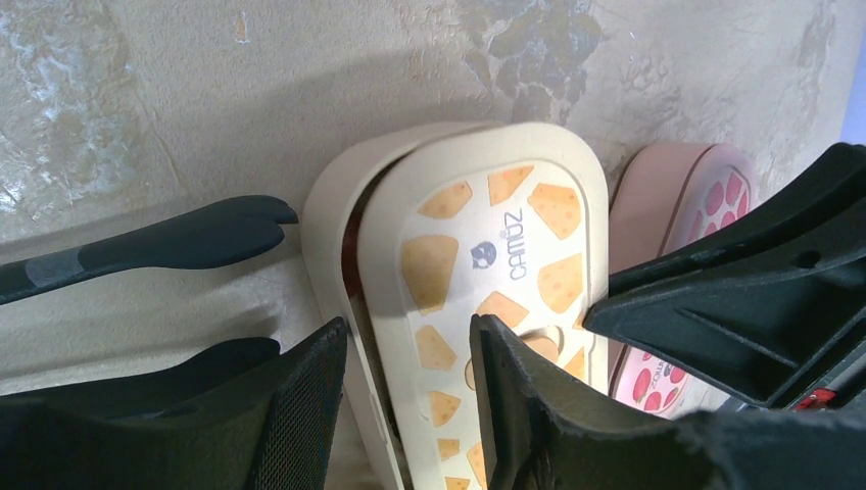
the cheese-print lid at (482, 237) lateral position vs fingertips:
0.02 metres to the right
measured depth of the cheese-print lid at (482, 237):
0.15 metres
